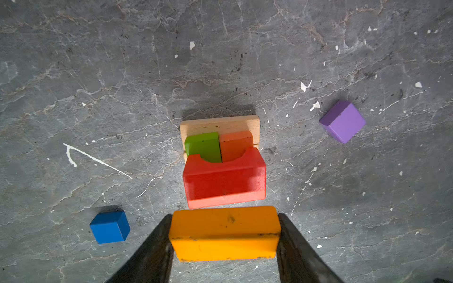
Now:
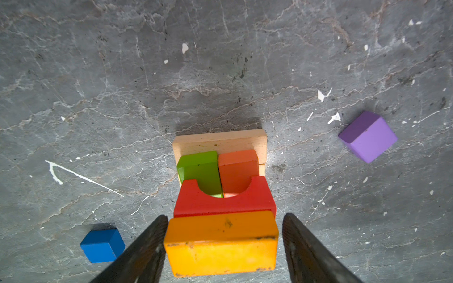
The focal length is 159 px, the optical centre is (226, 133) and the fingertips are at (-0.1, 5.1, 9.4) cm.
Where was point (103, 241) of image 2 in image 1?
[112, 220]
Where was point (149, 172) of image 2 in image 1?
[157, 154]
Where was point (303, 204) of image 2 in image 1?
[292, 185]
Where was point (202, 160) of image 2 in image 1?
[206, 137]
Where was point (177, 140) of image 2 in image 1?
[183, 123]
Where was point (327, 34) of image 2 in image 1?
[305, 36]
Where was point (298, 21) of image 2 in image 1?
[283, 25]
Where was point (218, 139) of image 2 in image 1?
[219, 121]
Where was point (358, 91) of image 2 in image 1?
[333, 83]
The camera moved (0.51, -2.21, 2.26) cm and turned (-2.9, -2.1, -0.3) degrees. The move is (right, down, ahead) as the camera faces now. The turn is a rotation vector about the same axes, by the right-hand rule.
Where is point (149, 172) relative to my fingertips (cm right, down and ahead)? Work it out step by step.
Match in image 1: (157, 154)
Lens distortion: small
Corrected for the turn = (157, 154) rotated by (2.9, 2.1, 0.3) degrees = (164, 145)
Disparity in y = 145 − 172 = -27 px
Pixels from centre = 145 − 133 = 12 px
Depth = (focal length × move down − pixels from centre × move ahead) / disparity = (159 × (-2.21) − 12 × 2.26) / (-27) = (-351.39 − 27.12) / (-27) = -378.51 / (-27) = 14.0 cm
Right of the camera ≈ -6.8 cm
Down from the camera ≈ 3.2 cm
From the fingertips = (right, down, depth) − fingertips = (-6.8, 3.2, 14.0) − (-0.1, 5.1, 9.4) = (-6.7, -1.9, 4.6) cm
Would closing now pinch that exact spot? no
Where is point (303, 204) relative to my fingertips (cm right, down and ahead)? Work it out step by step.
Match in image 1: (292, 185)
Lens distortion: small
Corrected for the turn = (292, 185) rotated by (2.9, 2.1, 0.3) degrees = (298, 177)
Disparity in y = 177 − 204 = -27 px
Pixels from centre = 177 − 133 = 44 px
Depth = (focal length × move down − pixels from centre × move ahead) / disparity = (159 × (-2.21) − 44 × 2.26) / (-27) = (-351.39 − 99.44) / (-27) = -450.83 / (-27) = 16.7 cm
Right of the camera ≈ 8.0 cm
Down from the camera ≈ 7.0 cm
From the fingertips = (right, down, depth) − fingertips = (8.0, 7.0, 16.7) − (-0.1, 5.1, 9.4) = (8.1, 1.9, 7.3) cm
Would closing now pinch that exact spot? no
